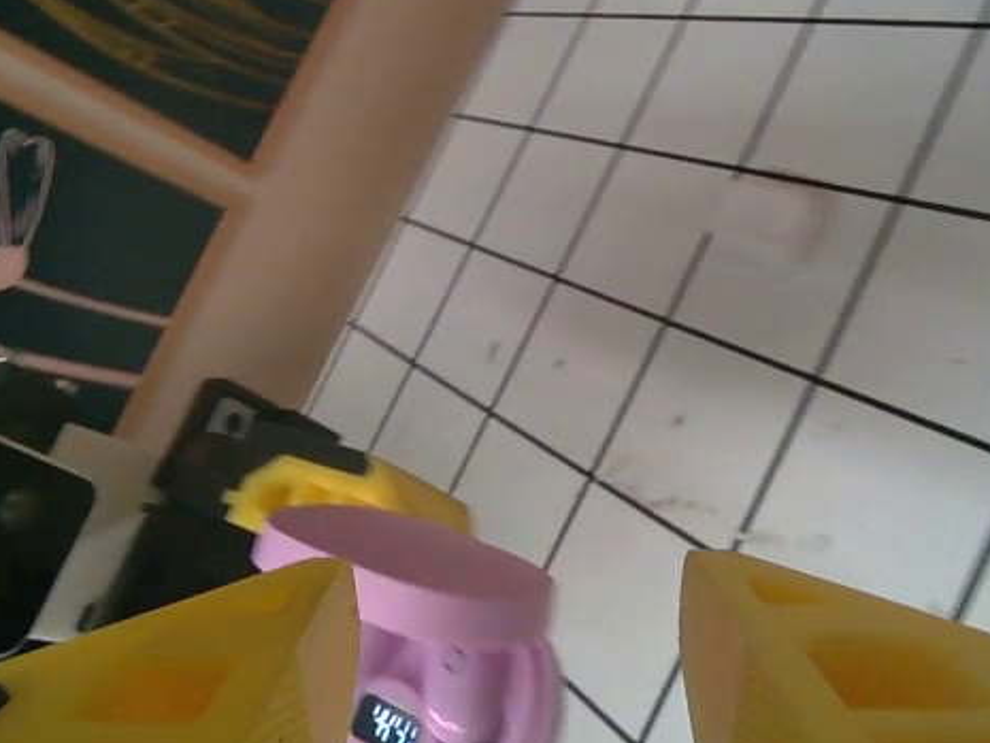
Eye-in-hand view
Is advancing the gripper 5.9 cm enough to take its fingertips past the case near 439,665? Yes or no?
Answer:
Yes.
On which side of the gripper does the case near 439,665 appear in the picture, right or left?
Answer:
left
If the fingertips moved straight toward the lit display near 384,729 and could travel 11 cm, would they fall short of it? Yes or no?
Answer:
No.
